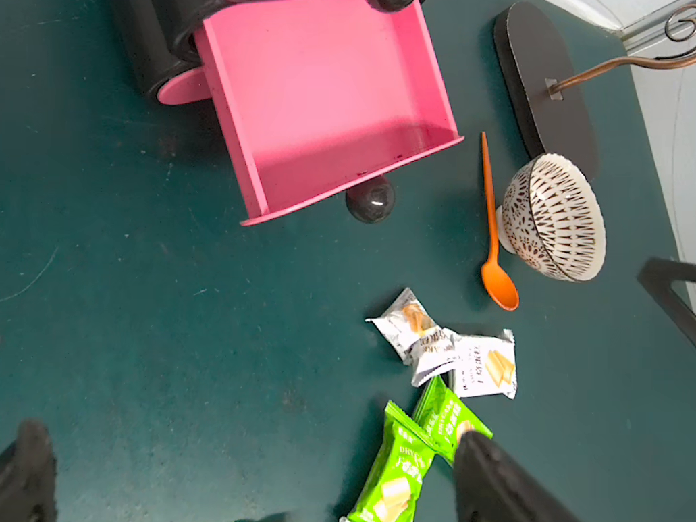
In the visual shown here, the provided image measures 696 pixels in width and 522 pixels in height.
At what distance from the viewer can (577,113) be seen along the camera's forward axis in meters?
0.600

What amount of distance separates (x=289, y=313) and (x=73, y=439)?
153 millimetres

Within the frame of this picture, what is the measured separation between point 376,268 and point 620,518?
0.350m

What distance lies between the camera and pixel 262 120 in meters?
0.240

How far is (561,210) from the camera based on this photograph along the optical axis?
1.666 feet

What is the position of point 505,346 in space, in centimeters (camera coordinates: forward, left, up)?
(44.2, -13.0, -6.6)

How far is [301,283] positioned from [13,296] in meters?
0.187

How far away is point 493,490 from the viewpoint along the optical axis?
94mm

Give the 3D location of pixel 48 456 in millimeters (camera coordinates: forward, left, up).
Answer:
(86, 60, -37)

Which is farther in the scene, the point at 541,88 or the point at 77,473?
the point at 541,88

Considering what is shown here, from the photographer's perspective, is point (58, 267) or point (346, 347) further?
point (346, 347)

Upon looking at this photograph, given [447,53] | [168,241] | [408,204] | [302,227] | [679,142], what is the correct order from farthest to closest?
[679,142], [447,53], [408,204], [302,227], [168,241]

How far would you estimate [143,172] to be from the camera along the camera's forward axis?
0.273 m

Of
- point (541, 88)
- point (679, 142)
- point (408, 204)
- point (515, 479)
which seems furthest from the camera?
point (679, 142)

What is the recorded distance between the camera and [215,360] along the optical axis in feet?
0.950

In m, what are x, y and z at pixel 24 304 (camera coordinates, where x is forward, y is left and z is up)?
(0.224, 0.177, -0.023)

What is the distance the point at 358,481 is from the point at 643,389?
40.4cm

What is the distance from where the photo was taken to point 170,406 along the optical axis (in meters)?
0.269

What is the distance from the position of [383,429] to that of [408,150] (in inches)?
7.68

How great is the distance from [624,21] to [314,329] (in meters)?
0.738

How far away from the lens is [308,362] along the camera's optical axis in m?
0.333

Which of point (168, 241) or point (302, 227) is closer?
point (168, 241)

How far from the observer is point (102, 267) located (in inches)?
9.88
